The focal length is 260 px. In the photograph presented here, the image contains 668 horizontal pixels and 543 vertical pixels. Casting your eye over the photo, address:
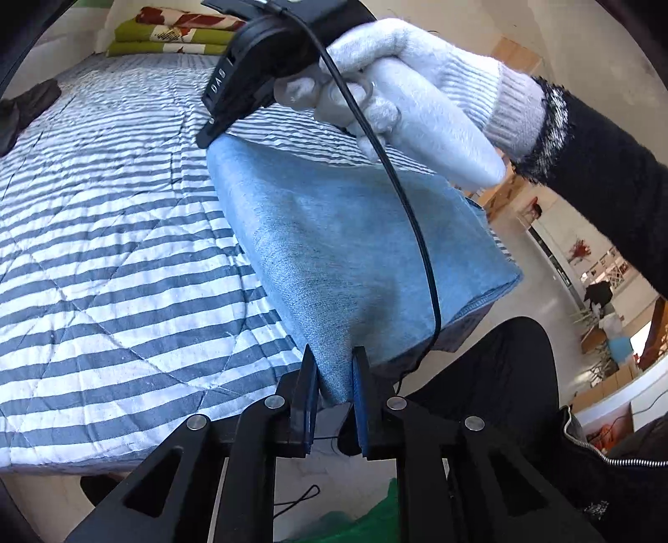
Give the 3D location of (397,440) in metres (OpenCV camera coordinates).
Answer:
(0.019, 0.046, 0.063)

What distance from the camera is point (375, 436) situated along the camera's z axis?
2.56 inches

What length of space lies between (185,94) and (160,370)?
593 millimetres

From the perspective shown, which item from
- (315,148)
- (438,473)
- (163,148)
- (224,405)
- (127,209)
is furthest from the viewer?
(315,148)

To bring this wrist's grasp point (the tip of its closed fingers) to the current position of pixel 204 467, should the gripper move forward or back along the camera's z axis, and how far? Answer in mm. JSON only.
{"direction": "back", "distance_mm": 80}

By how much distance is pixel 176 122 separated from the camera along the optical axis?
305 millimetres

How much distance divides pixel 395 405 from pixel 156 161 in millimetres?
348

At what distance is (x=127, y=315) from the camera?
0.135 meters

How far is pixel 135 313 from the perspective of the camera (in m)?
0.138

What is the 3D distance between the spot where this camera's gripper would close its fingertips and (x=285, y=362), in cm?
5.6

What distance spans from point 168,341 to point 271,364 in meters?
0.072

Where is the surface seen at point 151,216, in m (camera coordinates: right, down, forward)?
(-0.168, -0.062, 0.188)

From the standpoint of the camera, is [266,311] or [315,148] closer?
[266,311]

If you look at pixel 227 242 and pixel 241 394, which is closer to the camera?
pixel 241 394

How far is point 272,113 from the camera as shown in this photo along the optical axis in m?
0.458

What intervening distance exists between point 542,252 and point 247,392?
4706 millimetres

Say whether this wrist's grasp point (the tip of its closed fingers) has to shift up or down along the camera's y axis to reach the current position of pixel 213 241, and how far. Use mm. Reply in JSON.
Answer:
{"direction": "up", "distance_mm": 69}

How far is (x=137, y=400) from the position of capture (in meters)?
0.111

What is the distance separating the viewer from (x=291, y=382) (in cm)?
9.3

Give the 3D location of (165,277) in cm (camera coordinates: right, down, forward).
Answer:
(-12.4, -0.4, 16.2)

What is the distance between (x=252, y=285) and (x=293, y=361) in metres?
0.065

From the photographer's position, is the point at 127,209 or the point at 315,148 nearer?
the point at 127,209

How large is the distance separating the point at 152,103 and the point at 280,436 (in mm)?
590

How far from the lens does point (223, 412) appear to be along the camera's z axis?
5.21 inches

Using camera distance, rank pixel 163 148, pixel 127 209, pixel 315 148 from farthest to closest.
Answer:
pixel 315 148 → pixel 163 148 → pixel 127 209

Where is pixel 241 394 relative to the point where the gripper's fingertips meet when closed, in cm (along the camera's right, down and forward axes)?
(-5.7, 3.5, 1.3)

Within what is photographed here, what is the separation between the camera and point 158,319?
14.4 centimetres
